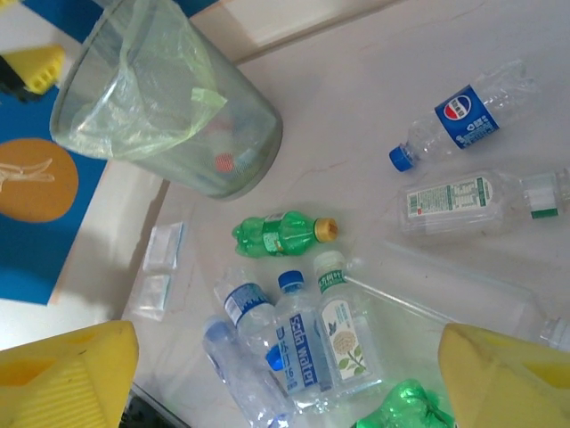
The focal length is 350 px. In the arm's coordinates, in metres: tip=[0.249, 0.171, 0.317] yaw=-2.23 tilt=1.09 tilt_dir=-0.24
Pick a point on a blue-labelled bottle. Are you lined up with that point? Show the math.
Blue-labelled bottle: pixel (462, 117)
Going straight down, the gripper lands at: (496, 379)
Gap right in the image ~ 0.036 m, ignoring height (the point only appears left of the landing spot because of the viewpoint)
Gap up in the image ~ 0.242 m
Image right, in the arm's axes = (cos(yaw), sin(yaw)) = (cos(-2.23), sin(-2.23)) = (-0.612, -0.790)
Image up, in the arm's axes = (-sin(yaw), cos(yaw)) = (0.790, -0.612)
Move = gap right * image right + gap up * image up = 0.036 * (-0.612, -0.790) + 0.242 * (0.790, -0.612) = (0.169, -0.177) m
Target = tip + move = (0.249, 0.171) + (0.169, -0.177) = (0.418, -0.006) m
Distance to move = sqrt(0.169**2 + (-0.177)**2) = 0.245 m
Lined up (within 0.02 m)? 0.245 >= 0.02, so no
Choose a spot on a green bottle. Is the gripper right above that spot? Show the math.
Green bottle: pixel (276, 234)
Going straight down, the gripper lands at: (496, 379)
Gap right in the image ~ -0.207 m
Gap up in the image ~ 0.174 m
Image right, in the arm's axes = (cos(yaw), sin(yaw)) = (cos(-2.23), sin(-2.23)) = (-0.612, -0.790)
Image up, in the arm's axes = (-sin(yaw), cos(yaw)) = (0.790, -0.612)
Move = gap right * image right + gap up * image up = -0.207 * (-0.612, -0.790) + 0.174 * (0.790, -0.612) = (0.264, 0.057) m
Target = tip + move = (0.249, 0.171) + (0.264, 0.057) = (0.513, 0.228) m
Distance to move = sqrt(0.264**2 + 0.057**2) = 0.270 m
Lined up (within 0.02 m)? 0.270 >= 0.02, so no
